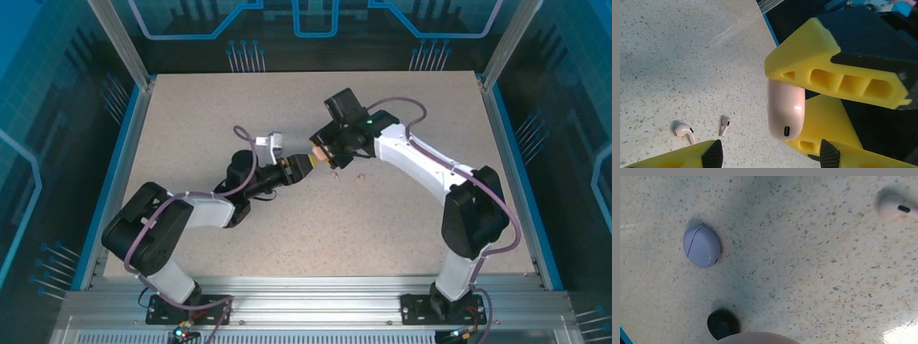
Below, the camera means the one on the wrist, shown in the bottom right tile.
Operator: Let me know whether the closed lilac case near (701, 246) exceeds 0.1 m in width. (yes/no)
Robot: no
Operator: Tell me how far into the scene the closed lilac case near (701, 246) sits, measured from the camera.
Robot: 0.270 m
